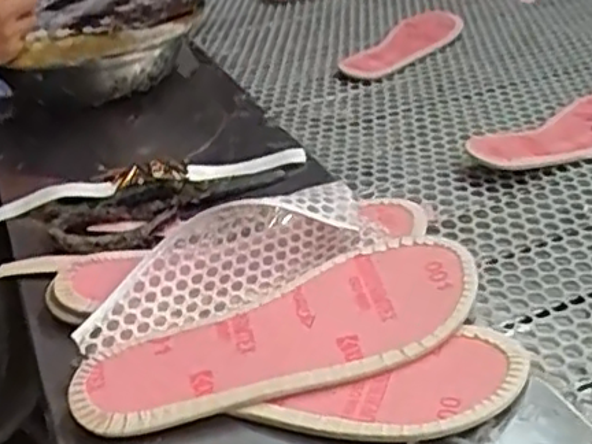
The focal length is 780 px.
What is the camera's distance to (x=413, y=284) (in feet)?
1.554

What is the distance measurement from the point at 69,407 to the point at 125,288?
81 millimetres

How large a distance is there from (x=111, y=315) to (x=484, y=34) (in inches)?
28.21

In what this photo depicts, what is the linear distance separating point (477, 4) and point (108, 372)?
0.757 meters

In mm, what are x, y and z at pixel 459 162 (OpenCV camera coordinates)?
(148, -54, 695)

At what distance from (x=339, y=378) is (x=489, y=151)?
0.319 meters

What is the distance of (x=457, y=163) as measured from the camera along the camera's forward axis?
69.5cm

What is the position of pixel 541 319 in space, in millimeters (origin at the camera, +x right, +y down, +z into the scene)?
(163, 65, 508)

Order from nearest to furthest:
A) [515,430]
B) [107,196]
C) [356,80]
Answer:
[515,430], [107,196], [356,80]

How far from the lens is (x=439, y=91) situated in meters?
0.855

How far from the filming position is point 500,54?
3.158 ft

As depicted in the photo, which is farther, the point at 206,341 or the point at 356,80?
the point at 356,80

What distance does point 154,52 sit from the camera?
2.550ft

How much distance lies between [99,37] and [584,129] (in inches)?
18.53

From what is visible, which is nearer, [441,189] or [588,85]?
[441,189]

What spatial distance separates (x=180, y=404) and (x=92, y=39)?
46.7cm

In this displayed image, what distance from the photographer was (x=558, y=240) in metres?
0.586

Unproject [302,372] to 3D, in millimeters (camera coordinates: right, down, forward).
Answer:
(3, 82, 428)

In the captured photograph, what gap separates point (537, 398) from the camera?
1.342 ft

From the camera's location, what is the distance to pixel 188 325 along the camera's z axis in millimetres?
471

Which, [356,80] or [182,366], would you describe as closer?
[182,366]

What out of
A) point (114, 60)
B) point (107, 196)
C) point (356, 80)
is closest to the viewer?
point (107, 196)

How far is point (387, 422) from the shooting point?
0.399 m
